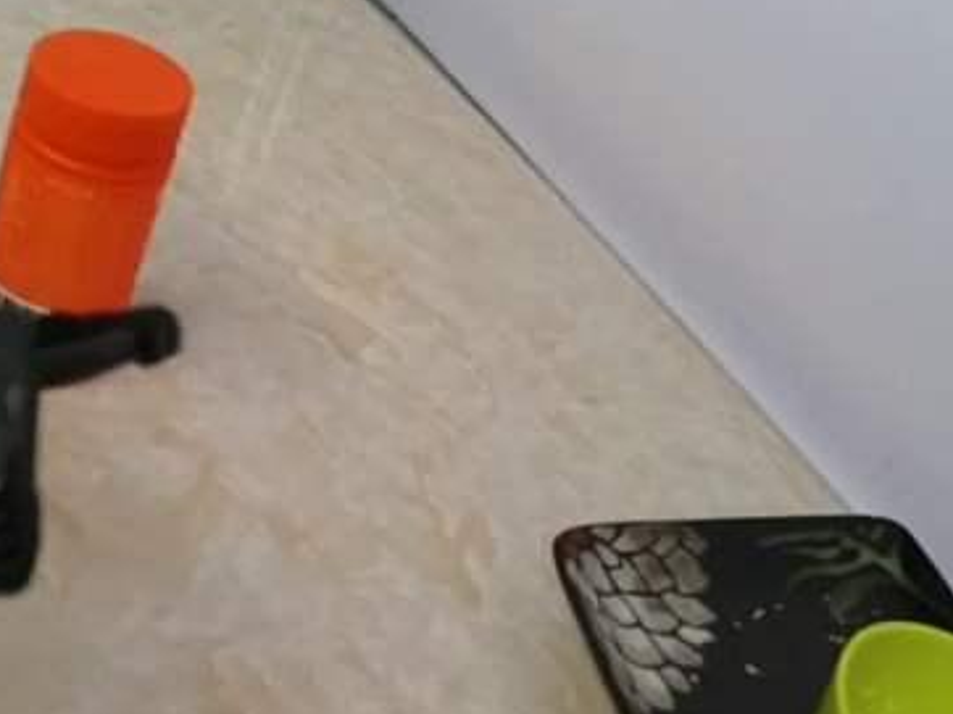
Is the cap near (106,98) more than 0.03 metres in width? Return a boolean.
True

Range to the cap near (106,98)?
Approx. 0.376 metres

